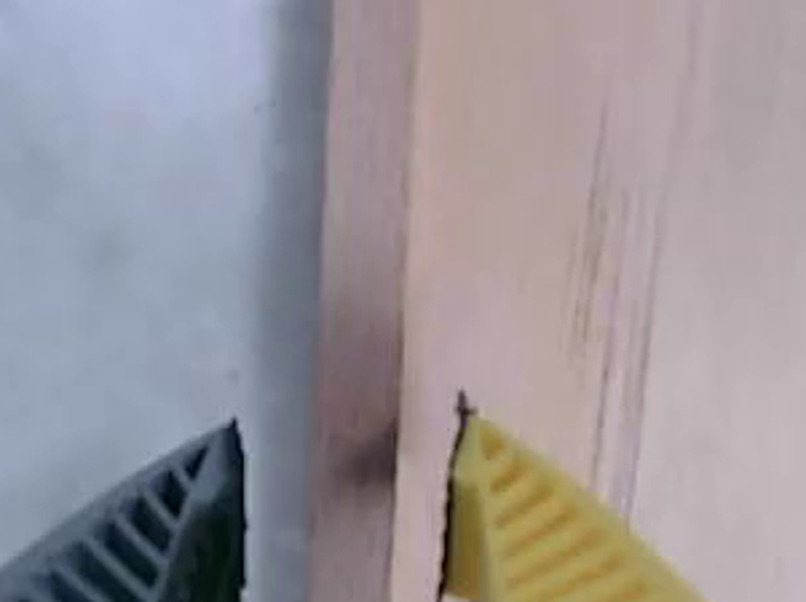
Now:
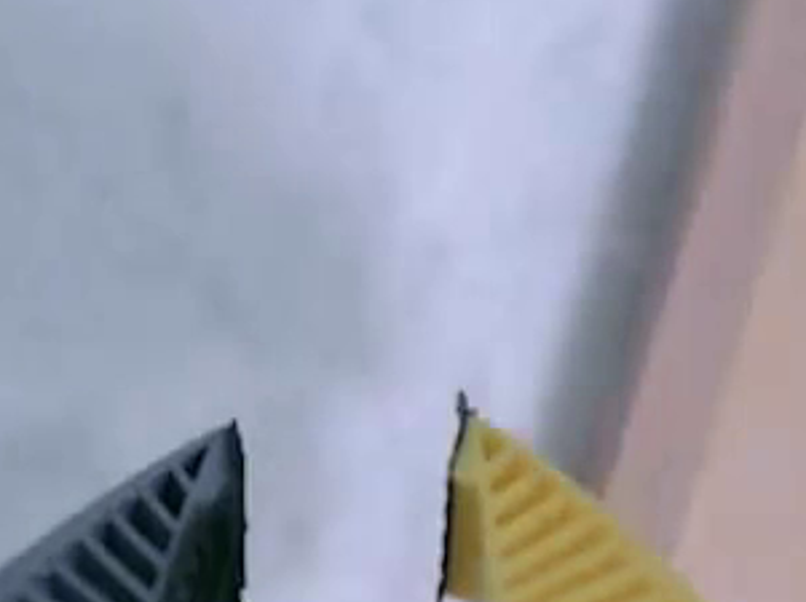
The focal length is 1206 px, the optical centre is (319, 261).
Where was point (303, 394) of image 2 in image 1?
[29, 372]
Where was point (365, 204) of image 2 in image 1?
[36, 173]
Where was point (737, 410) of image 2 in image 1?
[451, 287]
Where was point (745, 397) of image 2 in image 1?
[456, 272]
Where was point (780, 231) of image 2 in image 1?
[446, 100]
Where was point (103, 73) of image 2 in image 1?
out of view
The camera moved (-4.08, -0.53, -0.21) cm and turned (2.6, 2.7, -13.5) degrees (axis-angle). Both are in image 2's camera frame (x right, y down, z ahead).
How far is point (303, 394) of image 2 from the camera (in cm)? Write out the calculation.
In image 1: (29, 372)
Lens distortion: small
With the camera's turn undone = (29, 372) rotated by (-2.6, -2.7, 13.5) degrees = (-57, 350)
Parallax in x = -57 - 303 = -360 px
Pixels from centre = -57 - 319 = -376 px
Depth = (focal length * move right - pixels from centre * move ahead) / parallax = (1206 * (-4.08) - (-376) * (-0.21)) / (-360) = (-4920.48 - 78.96) / (-360) = -4999.44 / (-360) = 13.9 cm
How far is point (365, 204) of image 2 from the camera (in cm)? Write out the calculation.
In image 1: (36, 173)
Lens distortion: small
With the camera's turn undone = (36, 173) rotated by (-2.6, -2.7, 13.5) degrees = (-1, 156)
Parallax in x = -1 - 365 = -366 px
Pixels from centre = -1 - 319 = -320 px
Depth = (focal length * move right - pixels from centre * move ahead) / parallax = (1206 * (-4.08) - (-320) * (-0.21)) / (-366) = (-4920.48 - 67.2) / (-366) = -4987.68 / (-366) = 13.6 cm
